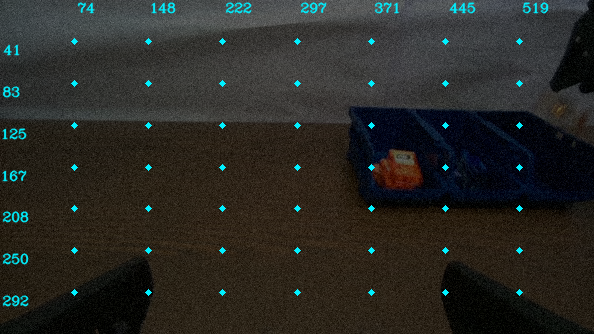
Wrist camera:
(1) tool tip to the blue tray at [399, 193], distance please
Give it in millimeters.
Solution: 307mm.
